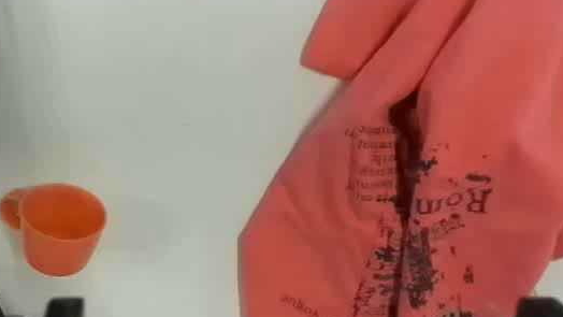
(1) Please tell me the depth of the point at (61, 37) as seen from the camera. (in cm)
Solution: 49.3 centimeters
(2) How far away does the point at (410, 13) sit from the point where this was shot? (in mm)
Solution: 501 millimeters
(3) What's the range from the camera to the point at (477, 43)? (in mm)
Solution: 489 millimeters
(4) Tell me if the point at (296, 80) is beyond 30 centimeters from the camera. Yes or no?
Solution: yes
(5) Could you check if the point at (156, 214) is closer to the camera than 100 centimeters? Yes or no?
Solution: yes
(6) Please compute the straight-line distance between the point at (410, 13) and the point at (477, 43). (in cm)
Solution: 4.3 centimeters
